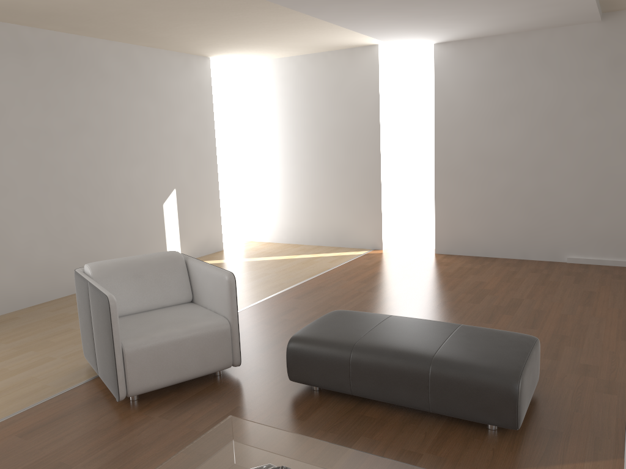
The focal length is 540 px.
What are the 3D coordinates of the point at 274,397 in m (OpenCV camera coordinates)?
(-0.22, 0.93, 3.08)

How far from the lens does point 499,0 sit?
4437 mm

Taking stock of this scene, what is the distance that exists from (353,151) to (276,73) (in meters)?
1.60

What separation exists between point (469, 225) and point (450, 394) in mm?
4140

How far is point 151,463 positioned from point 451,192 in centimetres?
496

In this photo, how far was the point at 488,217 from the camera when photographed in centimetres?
636

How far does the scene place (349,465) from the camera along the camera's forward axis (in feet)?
6.24

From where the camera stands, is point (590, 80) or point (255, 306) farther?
point (590, 80)

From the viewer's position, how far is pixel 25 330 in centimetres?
446

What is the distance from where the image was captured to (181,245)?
22.5ft

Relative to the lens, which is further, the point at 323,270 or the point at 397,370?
the point at 323,270

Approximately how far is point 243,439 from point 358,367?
3.06ft

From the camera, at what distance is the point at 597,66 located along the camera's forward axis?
5557 mm

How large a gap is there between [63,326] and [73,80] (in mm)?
2502

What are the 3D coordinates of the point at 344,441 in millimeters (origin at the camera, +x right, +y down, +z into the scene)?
(151, 996, 2601)

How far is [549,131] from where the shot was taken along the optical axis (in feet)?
19.3

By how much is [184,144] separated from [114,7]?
8.12ft

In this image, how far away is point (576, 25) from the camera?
5.59m

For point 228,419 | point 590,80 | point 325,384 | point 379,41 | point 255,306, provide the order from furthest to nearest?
point 379,41 > point 590,80 > point 255,306 > point 325,384 > point 228,419

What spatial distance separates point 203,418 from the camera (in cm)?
288

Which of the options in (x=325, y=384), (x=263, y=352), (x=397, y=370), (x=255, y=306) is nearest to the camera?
(x=397, y=370)

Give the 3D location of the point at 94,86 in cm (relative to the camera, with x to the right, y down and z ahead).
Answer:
(-227, -154, 564)

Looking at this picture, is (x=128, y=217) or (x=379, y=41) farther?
(x=379, y=41)
